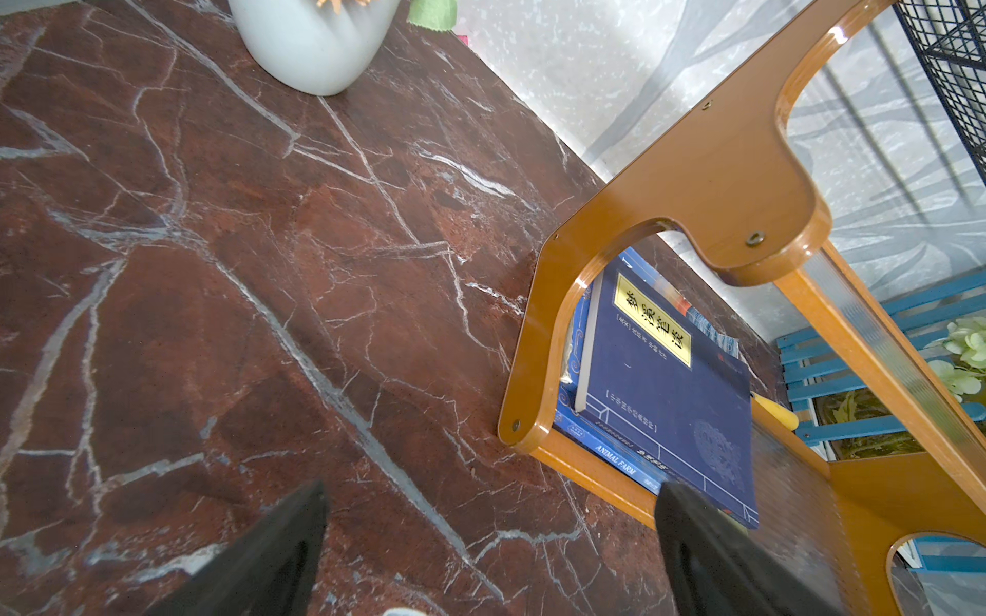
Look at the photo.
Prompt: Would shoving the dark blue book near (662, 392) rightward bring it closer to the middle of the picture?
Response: No

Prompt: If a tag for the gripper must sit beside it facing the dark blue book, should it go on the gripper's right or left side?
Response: Right

